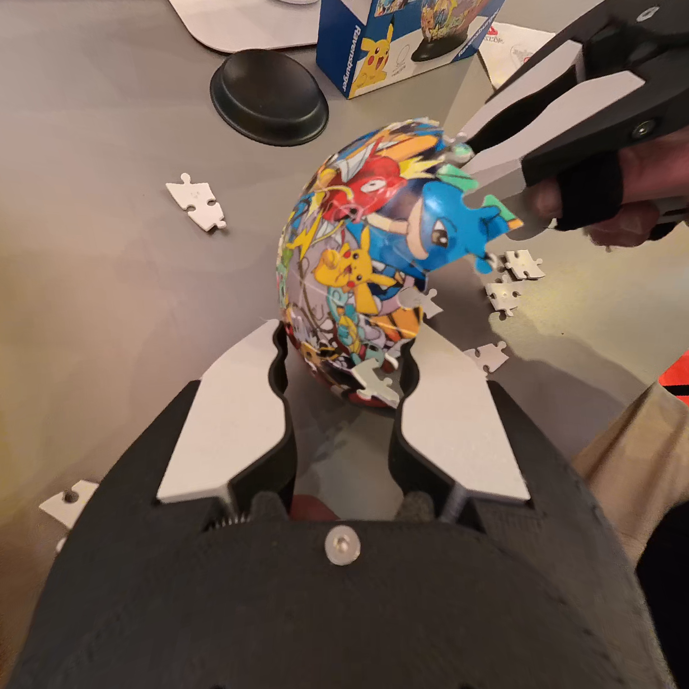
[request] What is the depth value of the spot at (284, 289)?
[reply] 103 mm.
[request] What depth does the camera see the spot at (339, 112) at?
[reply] 247 mm.
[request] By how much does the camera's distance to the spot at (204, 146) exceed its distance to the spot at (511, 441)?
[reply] 135 mm.
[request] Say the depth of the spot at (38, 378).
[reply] 145 mm.
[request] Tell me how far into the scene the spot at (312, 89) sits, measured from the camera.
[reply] 230 mm.
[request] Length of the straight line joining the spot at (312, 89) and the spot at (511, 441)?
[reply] 284 mm.
